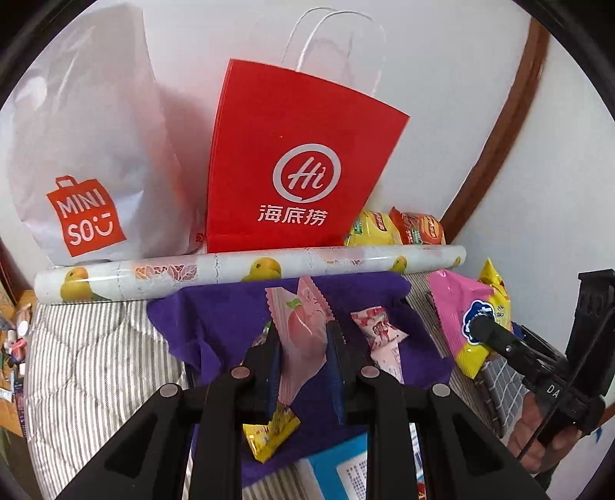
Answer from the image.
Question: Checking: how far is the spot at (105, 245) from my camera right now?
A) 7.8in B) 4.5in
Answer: A

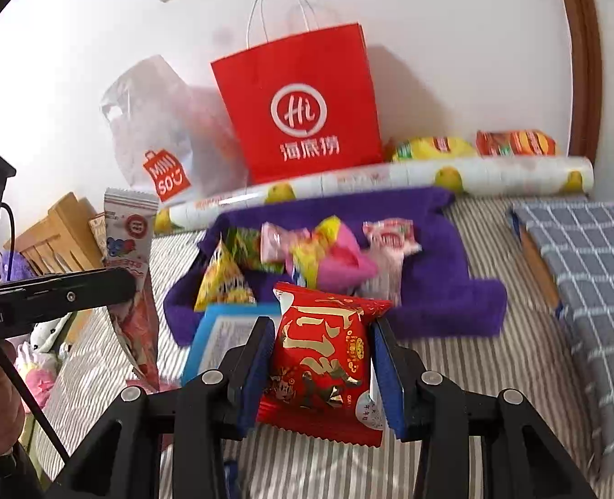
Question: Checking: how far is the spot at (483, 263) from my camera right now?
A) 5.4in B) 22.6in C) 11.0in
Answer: C

